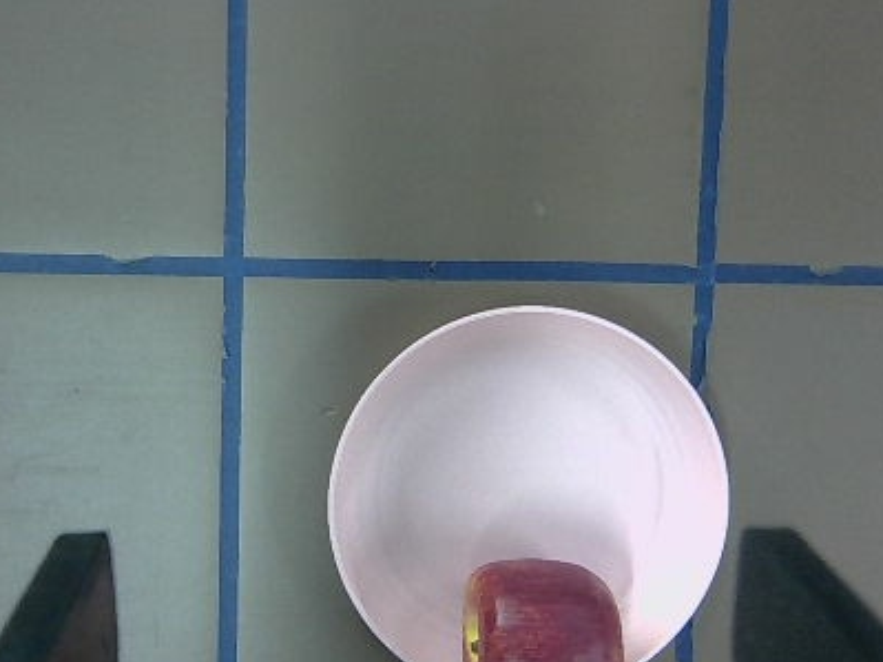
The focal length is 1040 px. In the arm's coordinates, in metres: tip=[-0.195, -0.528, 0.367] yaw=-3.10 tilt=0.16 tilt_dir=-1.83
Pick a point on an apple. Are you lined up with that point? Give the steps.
Apple: pixel (538, 643)
Going straight down, the gripper lands at: (354, 345)
Gap right in the picture: about 0.079 m
Gap up in the picture: about -0.127 m
Picture right, in the arm's axes = (cos(yaw), sin(yaw)) = (cos(-3.10), sin(-3.10)) = (-0.999, -0.042)
Picture up, in the arm's axes = (-sin(yaw), cos(yaw)) = (0.042, -0.999)
Move = gap right * picture right + gap up * picture up = 0.079 * (-0.999, -0.042) + (-0.127) * (0.042, -0.999) = (-0.084, 0.124) m
Target = tip + move = (-0.195, -0.528) + (-0.084, 0.124) = (-0.279, -0.404) m
Distance to move = sqrt((-0.084)^2 + 0.124^2) = 0.150 m
Lined up (within 0.02 m)? 0.150 >= 0.02, so no
